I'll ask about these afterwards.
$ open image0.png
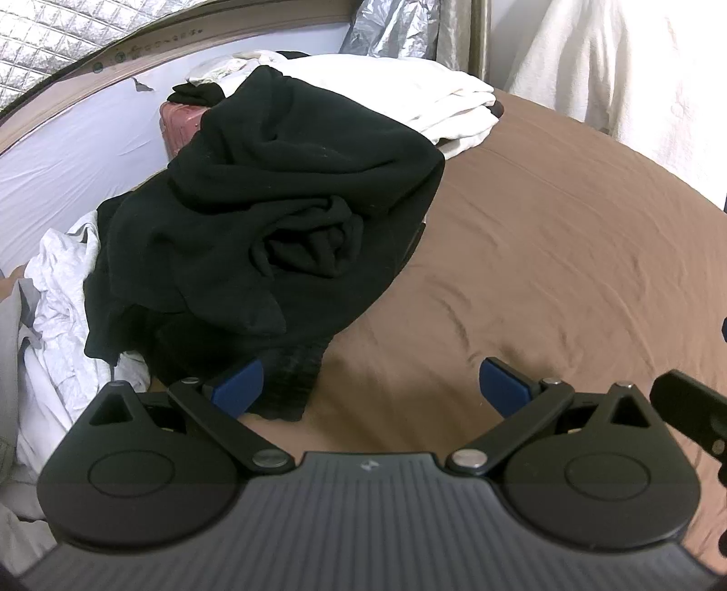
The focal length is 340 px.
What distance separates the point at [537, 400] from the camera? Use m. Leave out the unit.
0.086
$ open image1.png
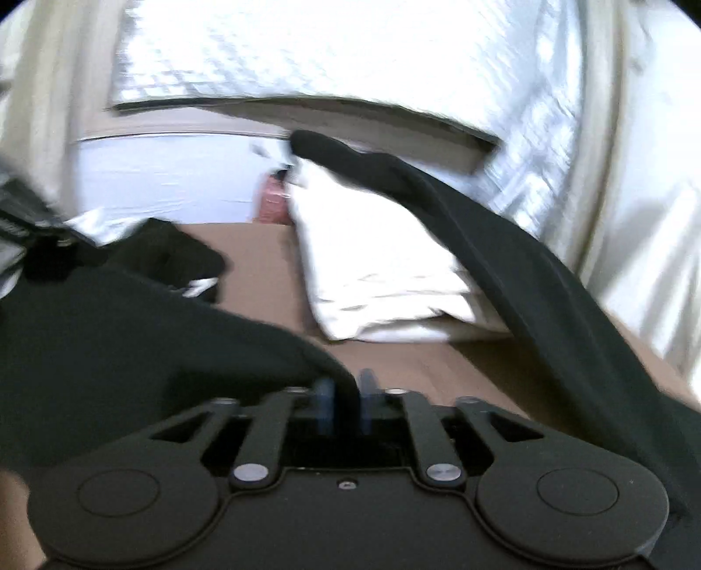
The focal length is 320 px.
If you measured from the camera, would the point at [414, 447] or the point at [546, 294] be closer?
point at [414, 447]
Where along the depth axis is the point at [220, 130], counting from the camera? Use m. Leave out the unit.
0.809
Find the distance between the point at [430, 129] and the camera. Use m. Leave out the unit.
0.933
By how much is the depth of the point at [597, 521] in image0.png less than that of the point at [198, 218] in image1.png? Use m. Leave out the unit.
0.889
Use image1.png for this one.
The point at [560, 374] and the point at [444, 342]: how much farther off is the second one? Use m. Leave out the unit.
0.113
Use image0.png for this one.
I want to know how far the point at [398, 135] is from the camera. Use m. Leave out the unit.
0.194
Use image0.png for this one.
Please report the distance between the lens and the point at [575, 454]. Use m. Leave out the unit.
0.057
